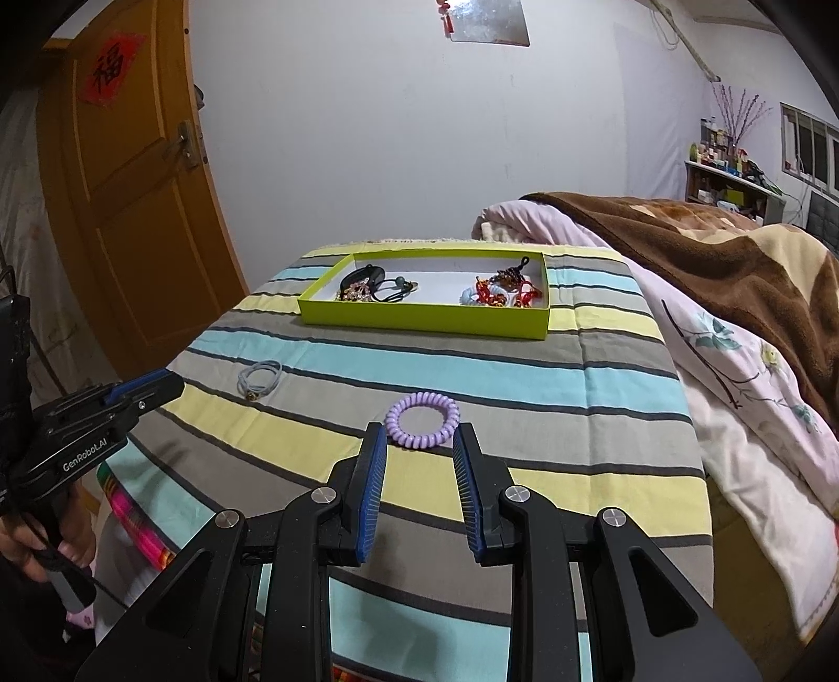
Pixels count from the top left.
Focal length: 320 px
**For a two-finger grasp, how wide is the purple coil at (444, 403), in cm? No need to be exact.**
Around 5cm

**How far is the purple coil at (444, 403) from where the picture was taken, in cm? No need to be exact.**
Around 24cm

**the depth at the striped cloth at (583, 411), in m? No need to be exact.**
Around 0.22m

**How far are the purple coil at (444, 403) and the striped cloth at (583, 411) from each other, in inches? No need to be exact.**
Around 4in

